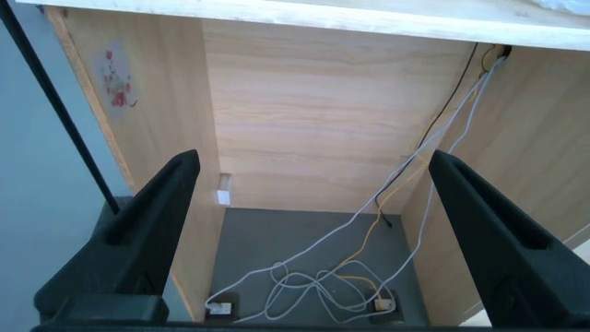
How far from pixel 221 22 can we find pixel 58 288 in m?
0.804

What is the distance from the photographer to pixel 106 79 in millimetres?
367

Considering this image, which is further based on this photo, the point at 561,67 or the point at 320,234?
the point at 320,234

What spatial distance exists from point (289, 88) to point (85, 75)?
1.999ft

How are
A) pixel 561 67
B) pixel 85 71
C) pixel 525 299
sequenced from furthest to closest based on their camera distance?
1. pixel 561 67
2. pixel 85 71
3. pixel 525 299

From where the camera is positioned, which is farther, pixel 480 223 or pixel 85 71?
pixel 85 71

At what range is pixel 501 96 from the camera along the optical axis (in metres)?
0.786

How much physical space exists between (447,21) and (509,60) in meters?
0.648

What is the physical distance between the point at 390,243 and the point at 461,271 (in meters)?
0.310

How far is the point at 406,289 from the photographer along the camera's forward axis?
3.705 ft

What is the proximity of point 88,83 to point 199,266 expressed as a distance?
644 mm

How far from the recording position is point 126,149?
1.408 feet

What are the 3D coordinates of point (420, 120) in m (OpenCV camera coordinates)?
(0.377, -0.189, 0.970)

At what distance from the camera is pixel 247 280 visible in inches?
42.65

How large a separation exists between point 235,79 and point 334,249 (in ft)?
2.257

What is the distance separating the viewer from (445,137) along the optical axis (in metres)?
1.007

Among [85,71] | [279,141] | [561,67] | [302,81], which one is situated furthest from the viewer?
[279,141]

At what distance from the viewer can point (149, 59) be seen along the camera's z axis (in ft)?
1.582

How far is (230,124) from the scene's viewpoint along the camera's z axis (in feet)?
3.175

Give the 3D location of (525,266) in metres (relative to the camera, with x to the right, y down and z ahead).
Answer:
(0.058, 0.021, 0.083)

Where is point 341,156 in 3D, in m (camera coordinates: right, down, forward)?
(0.151, -0.086, 1.077)

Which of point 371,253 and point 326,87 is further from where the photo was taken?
point 371,253

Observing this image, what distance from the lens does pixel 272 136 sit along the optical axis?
1.006 meters
